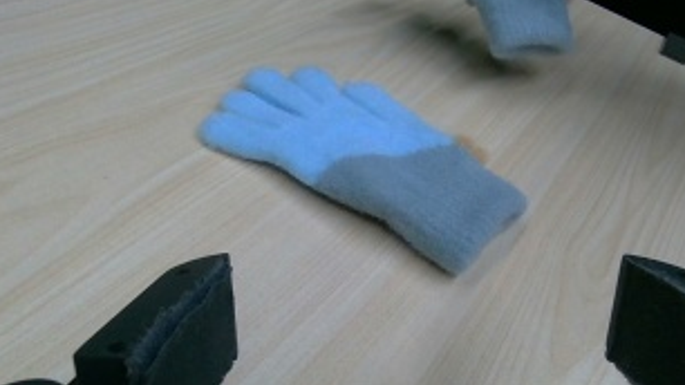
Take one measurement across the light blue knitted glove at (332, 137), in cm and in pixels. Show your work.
Physical size ≈ 13.1 cm
Edge pixels: (240, 89), (504, 227)
Size in the image = √((504 − 240)² + (227 − 89)²) = 298 px
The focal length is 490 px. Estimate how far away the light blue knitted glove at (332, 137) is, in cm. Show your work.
Distance from the camera = focal length × physical size ÷ size in the image = 490 × 13.1 ÷ 298 = 21.5 cm
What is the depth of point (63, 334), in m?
0.139
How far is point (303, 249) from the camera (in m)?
0.176
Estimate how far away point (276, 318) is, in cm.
15.7
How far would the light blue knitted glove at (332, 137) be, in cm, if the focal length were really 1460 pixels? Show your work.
Distance from the camera = focal length × physical size ÷ size in the image = 1460 × 13.1 ÷ 298 = 64.2 cm
